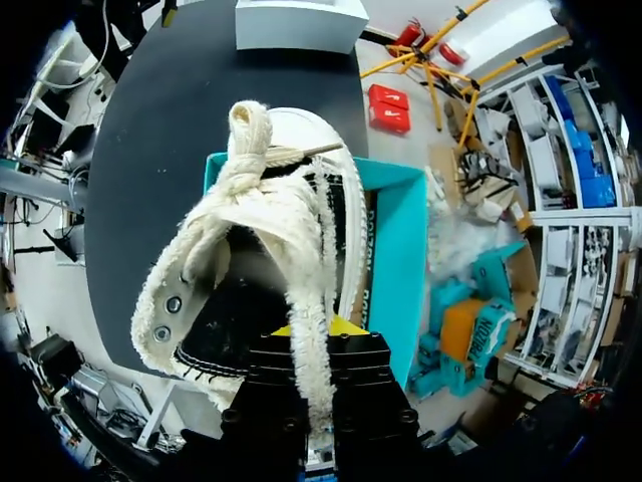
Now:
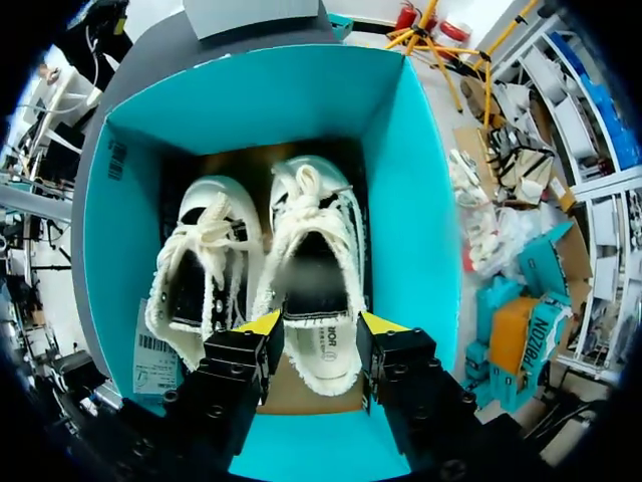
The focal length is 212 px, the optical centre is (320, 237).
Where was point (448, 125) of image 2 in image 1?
[425, 141]
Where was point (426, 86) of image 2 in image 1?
[412, 103]
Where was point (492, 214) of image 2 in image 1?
[451, 226]
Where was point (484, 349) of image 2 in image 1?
[435, 340]
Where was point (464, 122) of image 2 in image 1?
[441, 139]
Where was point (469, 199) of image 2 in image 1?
[434, 211]
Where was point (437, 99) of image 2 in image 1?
[420, 117]
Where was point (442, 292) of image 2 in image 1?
[415, 294]
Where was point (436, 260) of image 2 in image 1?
[413, 280]
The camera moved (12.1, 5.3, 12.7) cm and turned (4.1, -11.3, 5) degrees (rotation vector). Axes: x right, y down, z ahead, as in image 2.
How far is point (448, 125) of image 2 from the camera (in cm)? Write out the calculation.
Same point in image 1: (425, 141)
Lens distortion: too large to triangulate
Depth ≈ 109.9 cm
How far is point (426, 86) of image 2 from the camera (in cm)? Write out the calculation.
Same point in image 1: (412, 103)
Lens distortion: too large to triangulate
Depth ≈ 112.2 cm
